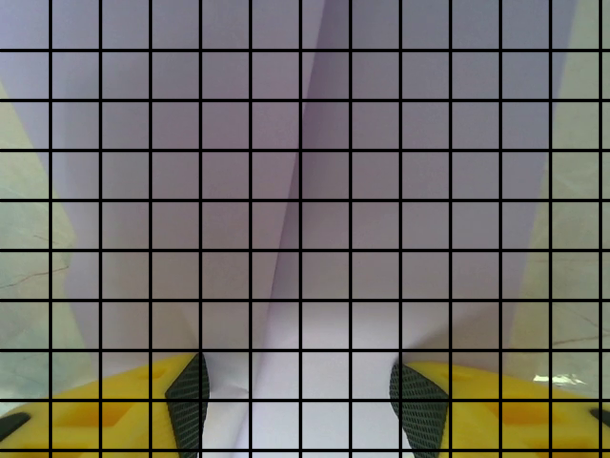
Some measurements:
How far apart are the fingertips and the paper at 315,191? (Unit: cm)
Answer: 5.0
